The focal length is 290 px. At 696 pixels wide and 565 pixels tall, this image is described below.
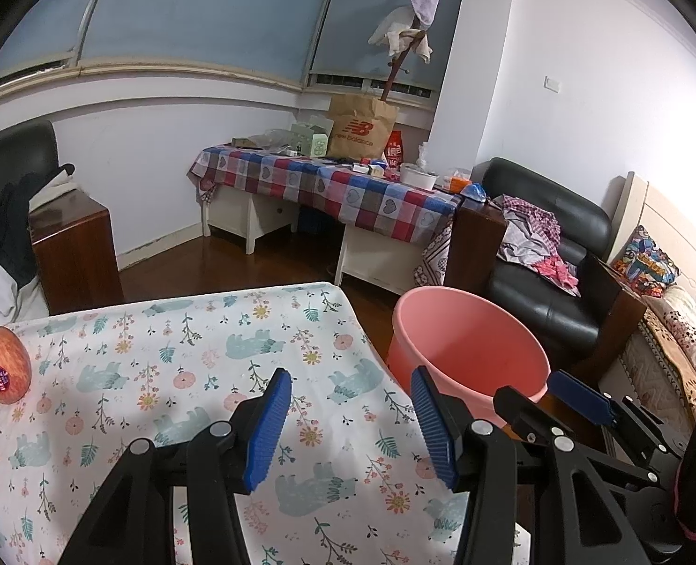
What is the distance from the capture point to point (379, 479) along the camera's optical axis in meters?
0.192

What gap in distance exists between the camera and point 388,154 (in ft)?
5.094

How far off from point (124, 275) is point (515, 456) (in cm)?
150.7

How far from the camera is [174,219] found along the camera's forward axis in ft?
4.360

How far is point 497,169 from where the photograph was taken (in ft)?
4.109

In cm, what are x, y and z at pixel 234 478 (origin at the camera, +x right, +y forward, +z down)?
(-3.1, 5.9, 5.1)

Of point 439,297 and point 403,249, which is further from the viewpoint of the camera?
point 403,249

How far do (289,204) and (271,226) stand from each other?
185 millimetres

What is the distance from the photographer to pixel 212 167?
1.295 meters

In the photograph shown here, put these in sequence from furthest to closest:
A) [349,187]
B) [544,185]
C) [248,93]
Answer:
[248,93], [544,185], [349,187]

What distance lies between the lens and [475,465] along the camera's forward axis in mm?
63

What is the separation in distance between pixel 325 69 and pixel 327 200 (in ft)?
4.090

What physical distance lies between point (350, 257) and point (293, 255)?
0.409 m

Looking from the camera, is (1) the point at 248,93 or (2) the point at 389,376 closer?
(2) the point at 389,376

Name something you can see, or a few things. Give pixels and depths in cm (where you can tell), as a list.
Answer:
- red apple [3, 363]
- pink bucket [449, 311]: 42.3 cm
- floral-cloth table [191, 335]: 28.2 cm

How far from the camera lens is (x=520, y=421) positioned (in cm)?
11.2

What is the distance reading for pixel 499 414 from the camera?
0.427ft

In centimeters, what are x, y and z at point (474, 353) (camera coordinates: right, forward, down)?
(20.5, 42.8, 11.3)
